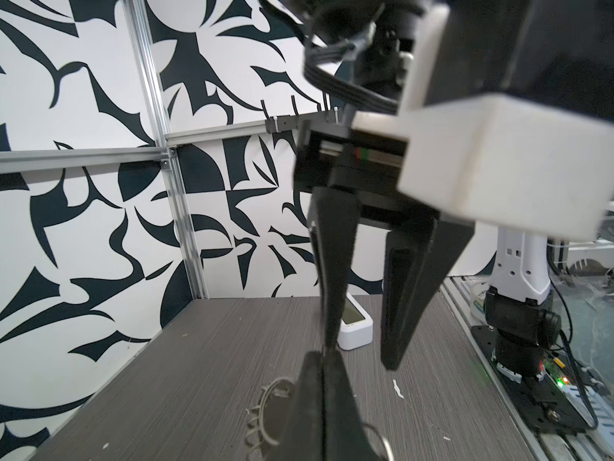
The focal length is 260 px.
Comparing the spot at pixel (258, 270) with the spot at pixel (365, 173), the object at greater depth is the spot at pixel (258, 270).
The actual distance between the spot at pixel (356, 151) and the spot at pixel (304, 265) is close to 680 millimeters.
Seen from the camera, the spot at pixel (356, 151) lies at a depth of 117 millimeters.
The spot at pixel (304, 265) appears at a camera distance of 783 millimeters.
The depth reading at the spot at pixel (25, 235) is 458 millimeters.
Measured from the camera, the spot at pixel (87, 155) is 524 millimeters away.
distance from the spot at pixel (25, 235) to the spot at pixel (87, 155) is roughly 165 millimeters
